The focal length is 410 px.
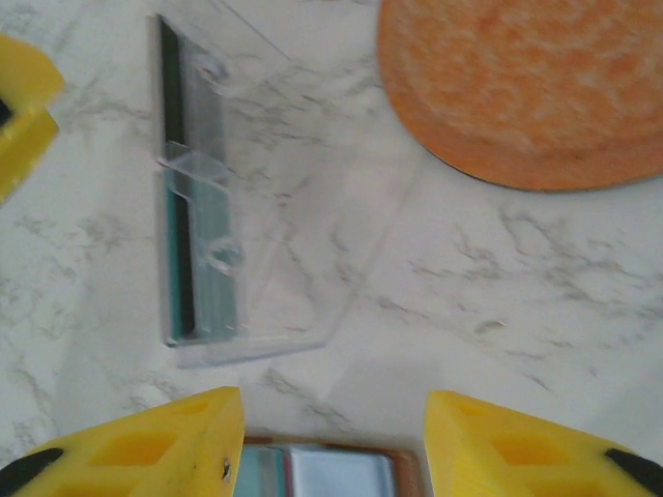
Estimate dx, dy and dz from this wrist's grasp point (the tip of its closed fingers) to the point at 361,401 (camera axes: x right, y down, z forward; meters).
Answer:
(0.017, 0.053, 0.148)

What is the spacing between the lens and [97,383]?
0.374 m

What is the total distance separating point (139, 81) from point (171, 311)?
11.36 inches

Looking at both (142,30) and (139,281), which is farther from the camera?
(142,30)

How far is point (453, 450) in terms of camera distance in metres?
0.073

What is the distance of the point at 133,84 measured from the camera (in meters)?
0.394

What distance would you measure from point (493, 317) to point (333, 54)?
0.654 ft

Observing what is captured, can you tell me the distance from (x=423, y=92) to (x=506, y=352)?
15.0 centimetres

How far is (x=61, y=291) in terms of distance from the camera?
16.57 inches

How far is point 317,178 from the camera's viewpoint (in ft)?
0.895

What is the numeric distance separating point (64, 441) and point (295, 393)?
0.208m

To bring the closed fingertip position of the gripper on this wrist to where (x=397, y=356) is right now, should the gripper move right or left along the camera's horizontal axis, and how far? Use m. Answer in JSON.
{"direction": "right", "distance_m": 0.037}

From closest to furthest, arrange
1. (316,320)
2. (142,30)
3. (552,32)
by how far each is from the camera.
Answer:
(552,32), (316,320), (142,30)

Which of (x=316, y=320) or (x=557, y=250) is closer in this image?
(x=557, y=250)

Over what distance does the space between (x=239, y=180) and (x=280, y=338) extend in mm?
122

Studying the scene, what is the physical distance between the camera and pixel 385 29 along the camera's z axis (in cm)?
25.1

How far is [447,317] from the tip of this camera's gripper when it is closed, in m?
0.142

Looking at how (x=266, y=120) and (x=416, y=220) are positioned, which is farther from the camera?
(x=266, y=120)

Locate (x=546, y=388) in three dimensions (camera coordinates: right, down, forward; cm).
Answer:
(10.3, 6.6, 19.4)

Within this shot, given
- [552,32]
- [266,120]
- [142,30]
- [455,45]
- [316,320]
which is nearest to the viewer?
[552,32]

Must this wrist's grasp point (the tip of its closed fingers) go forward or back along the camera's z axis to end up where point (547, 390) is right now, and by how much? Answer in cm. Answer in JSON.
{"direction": "forward", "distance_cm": 10.1}

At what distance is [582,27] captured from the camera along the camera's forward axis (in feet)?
0.643

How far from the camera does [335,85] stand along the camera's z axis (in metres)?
0.273

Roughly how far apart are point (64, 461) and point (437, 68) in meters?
0.241

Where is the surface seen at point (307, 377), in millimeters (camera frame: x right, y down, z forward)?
(-15, 81, 262)

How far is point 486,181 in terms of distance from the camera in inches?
8.51

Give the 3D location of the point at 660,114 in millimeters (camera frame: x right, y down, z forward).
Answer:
(144, -60, 177)
